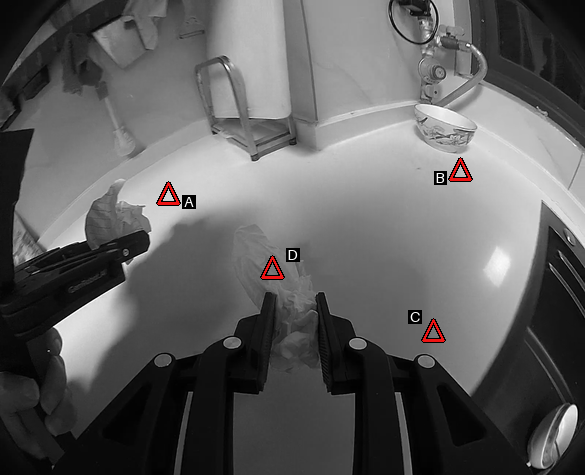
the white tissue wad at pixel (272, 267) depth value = 5.0 inches
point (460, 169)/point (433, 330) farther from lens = point (460, 169)
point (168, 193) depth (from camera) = 11.7 inches
